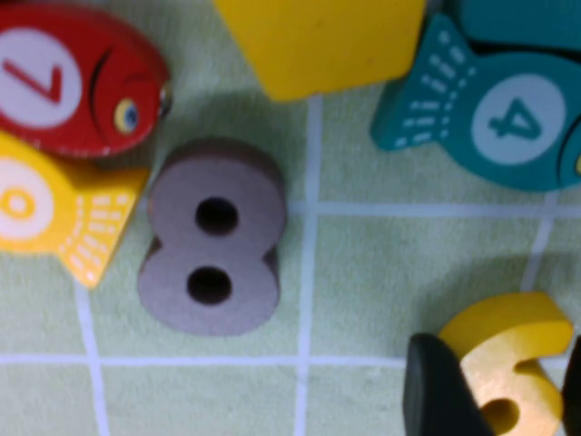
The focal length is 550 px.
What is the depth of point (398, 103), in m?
0.090
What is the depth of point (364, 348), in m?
0.125
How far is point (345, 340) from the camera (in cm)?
12.4
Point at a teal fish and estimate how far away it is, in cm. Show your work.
Position in the image: (499, 119)
Endpoints: (470, 171), (507, 52)
Span in pixels = sqrt((507 - 470)^2 + (171 - 52)^2) = 125 px
Actual span: about 2.0 cm
Depth = focal length * actual span / span in pixels = 550 * 2.0 / 125 = 8.8 cm
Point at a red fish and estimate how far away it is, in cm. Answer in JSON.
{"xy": [73, 76], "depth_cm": 8.6}
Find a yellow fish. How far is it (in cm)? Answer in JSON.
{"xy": [45, 213], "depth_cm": 9.5}
